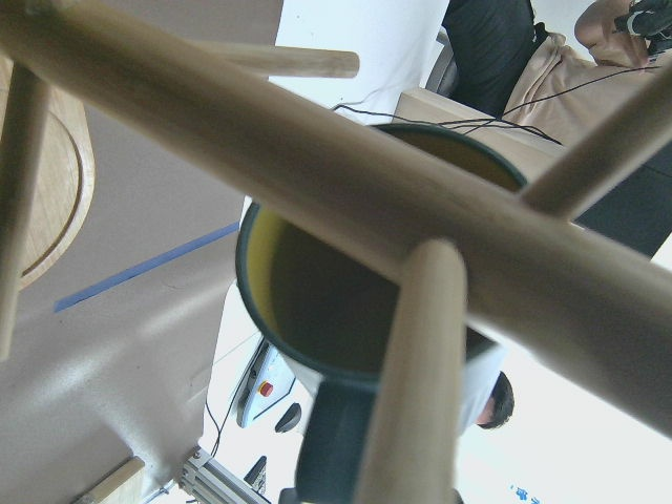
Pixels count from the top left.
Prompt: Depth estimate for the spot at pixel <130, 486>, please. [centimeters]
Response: 53.6

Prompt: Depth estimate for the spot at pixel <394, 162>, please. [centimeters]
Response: 8.9

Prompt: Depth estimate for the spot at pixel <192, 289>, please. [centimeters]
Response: 47.7

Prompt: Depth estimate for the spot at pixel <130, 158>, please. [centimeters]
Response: 33.1

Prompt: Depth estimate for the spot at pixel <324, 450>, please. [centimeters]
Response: 11.1

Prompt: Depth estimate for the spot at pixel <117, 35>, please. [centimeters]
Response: 11.0

